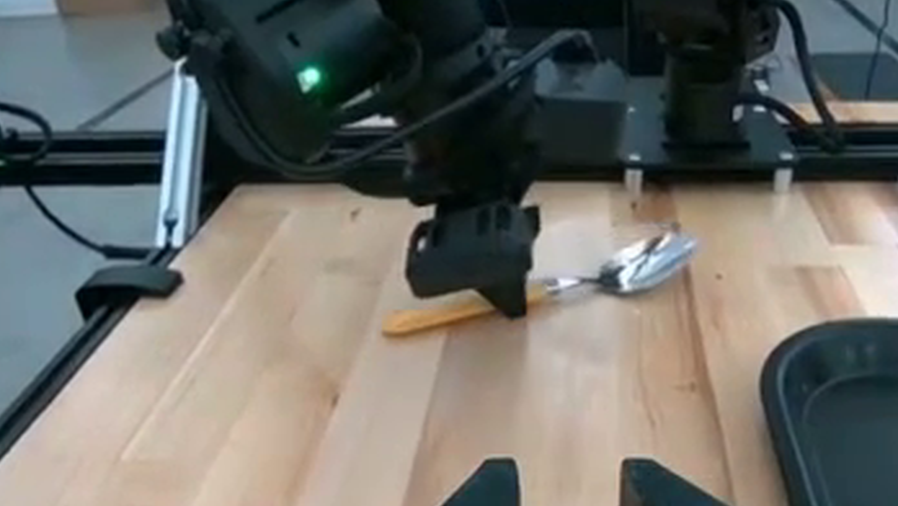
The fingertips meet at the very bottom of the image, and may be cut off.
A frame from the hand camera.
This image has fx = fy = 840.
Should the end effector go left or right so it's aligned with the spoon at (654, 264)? Looks like right.
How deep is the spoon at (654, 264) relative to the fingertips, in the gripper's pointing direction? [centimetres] 39cm or so.
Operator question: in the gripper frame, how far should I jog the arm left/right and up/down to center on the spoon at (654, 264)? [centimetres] Go 8cm to the right and 8cm down.
